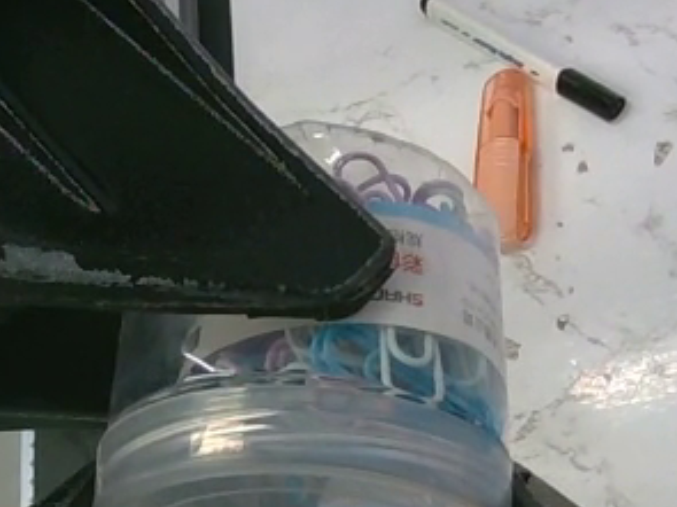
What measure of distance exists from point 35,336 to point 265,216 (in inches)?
2.83

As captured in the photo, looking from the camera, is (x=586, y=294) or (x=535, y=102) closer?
(x=586, y=294)

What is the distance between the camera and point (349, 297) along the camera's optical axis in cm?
11.4

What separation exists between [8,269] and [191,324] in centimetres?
2.5

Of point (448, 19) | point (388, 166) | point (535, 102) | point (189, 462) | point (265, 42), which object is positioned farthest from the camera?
point (265, 42)

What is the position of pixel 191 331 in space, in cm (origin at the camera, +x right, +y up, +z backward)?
(-2.0, -1.1, -11.9)

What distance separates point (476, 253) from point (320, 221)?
1.01 inches

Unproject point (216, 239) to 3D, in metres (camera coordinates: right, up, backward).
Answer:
(-0.016, 0.002, -0.116)

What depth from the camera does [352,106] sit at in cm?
48.2

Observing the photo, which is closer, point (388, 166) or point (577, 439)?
point (388, 166)

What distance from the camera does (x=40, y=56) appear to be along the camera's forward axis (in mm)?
125

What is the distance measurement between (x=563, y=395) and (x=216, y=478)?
29.3 centimetres

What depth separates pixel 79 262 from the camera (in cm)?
11.1

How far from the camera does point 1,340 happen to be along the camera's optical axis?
0.17 meters

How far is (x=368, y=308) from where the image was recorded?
118 millimetres

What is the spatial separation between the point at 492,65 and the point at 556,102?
4.1 cm

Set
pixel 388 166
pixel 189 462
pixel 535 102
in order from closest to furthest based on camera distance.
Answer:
1. pixel 189 462
2. pixel 388 166
3. pixel 535 102

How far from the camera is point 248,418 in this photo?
0.349 ft

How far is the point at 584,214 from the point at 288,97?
18.6 centimetres

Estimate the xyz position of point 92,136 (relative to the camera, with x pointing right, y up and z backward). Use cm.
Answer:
(-3.3, 1.5, -12.1)

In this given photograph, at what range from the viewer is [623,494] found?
1.151 ft

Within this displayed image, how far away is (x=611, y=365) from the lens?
37.0 centimetres

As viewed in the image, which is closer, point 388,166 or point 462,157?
point 388,166
